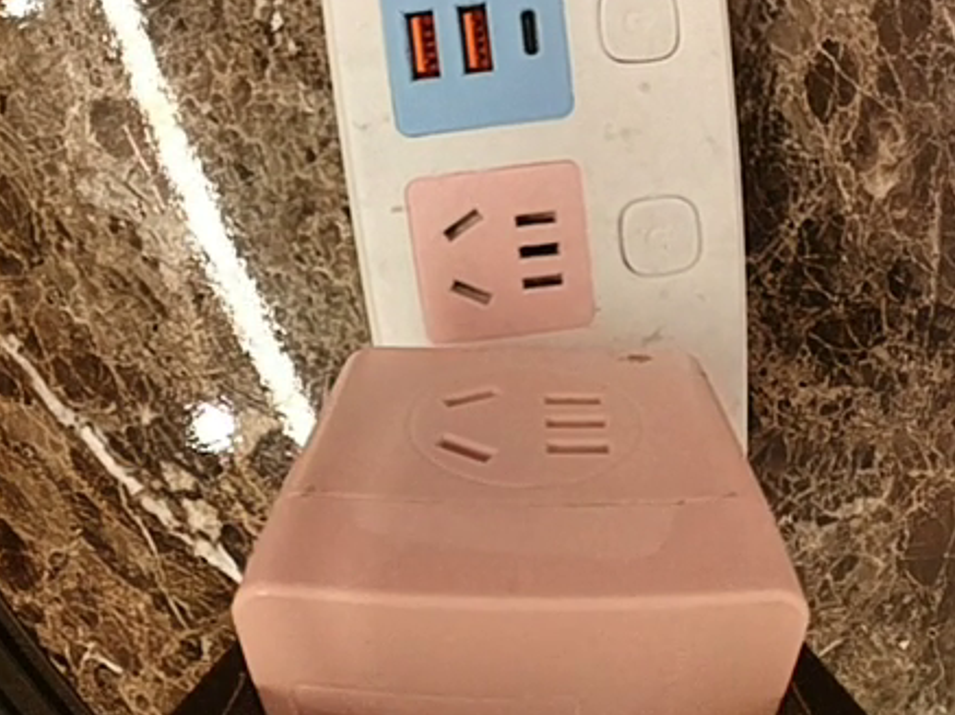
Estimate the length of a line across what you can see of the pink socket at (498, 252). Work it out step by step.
True span ≈ 3.3 cm
Endpoints: (417, 263), (586, 242)
Apparent span = √((586 - 417)² + (263 - 242)²) = 170 px
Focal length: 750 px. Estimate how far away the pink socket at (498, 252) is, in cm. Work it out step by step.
Distance = focal length × true span / apparent span = 750 × 3.3 / 170 = 14.6 cm
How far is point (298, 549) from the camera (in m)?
0.071
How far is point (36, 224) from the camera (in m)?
0.169
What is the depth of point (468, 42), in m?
0.136
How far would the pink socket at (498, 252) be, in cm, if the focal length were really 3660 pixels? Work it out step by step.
Distance = focal length × true span / apparent span = 3660 × 3.3 / 170 = 71.0 cm
